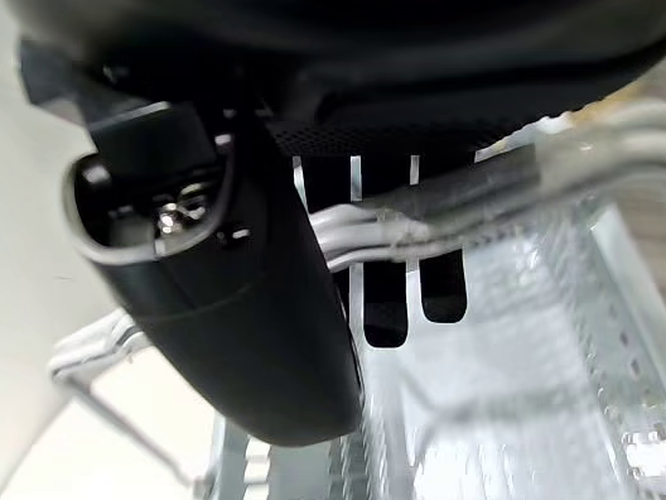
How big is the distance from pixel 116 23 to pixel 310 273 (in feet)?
0.136

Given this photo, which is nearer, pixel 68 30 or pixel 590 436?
pixel 68 30

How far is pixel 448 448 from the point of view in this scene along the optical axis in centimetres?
34.0

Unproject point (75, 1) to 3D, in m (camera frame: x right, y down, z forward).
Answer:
(-0.031, -0.029, 0.049)

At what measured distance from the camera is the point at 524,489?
0.301 meters

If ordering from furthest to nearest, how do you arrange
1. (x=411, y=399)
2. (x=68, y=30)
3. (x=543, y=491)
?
1. (x=411, y=399)
2. (x=543, y=491)
3. (x=68, y=30)

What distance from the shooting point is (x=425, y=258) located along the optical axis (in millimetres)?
111

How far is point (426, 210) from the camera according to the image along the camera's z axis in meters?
0.106

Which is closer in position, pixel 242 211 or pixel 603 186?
pixel 242 211

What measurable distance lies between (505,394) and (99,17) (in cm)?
40.3

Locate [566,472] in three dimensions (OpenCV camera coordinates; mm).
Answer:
(195, 186, 295)

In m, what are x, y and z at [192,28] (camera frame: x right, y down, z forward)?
(-0.017, -0.026, 0.048)

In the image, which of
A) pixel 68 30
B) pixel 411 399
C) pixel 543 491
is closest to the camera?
pixel 68 30

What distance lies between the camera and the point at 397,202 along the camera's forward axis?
0.107 metres

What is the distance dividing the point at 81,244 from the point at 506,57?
0.208ft

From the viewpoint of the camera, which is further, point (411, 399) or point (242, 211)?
point (411, 399)

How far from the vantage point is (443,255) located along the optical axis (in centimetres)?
11.8

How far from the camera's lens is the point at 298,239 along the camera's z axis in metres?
0.062

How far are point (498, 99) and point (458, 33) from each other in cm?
1.6

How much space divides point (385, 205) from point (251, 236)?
62mm

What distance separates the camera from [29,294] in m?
0.714

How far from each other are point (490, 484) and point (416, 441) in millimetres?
72

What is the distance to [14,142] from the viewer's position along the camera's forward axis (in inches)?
26.95
